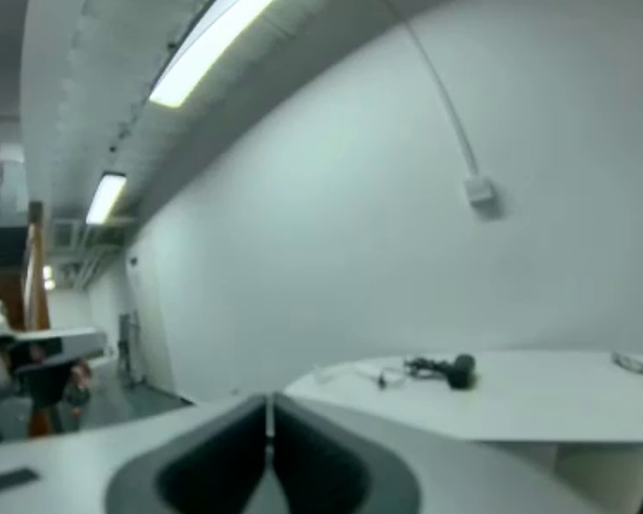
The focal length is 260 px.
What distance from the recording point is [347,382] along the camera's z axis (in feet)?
2.87

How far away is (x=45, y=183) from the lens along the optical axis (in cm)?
144.4

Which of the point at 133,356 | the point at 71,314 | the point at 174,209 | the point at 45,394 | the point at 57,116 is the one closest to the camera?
the point at 45,394

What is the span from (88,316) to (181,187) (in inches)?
172.00

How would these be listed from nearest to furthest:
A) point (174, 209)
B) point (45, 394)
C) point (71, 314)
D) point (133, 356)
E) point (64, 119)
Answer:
1. point (45, 394)
2. point (64, 119)
3. point (174, 209)
4. point (133, 356)
5. point (71, 314)

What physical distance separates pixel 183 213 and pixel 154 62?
4.117 feet

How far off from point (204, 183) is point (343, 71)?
4.305 feet

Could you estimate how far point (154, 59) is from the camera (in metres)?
1.14

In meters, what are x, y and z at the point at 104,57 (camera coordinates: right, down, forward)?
(-1.167, -1.193, 0.953)

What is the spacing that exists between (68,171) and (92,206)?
433mm

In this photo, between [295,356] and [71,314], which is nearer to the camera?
[295,356]

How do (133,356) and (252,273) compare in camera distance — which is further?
(133,356)

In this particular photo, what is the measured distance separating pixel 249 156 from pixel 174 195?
3.636 ft

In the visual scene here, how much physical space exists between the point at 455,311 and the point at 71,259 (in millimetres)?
5264

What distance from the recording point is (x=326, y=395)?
2.571 feet

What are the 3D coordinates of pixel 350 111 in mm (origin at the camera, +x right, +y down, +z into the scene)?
(157, -688, 1169)

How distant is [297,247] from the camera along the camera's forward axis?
4.514 feet

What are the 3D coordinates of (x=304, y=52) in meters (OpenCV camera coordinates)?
(-0.051, -1.172, 1.289)

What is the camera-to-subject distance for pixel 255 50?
1.38 m

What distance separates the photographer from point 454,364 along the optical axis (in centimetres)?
71.0

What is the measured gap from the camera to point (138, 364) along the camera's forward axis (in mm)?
2980

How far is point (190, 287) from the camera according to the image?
6.725 ft
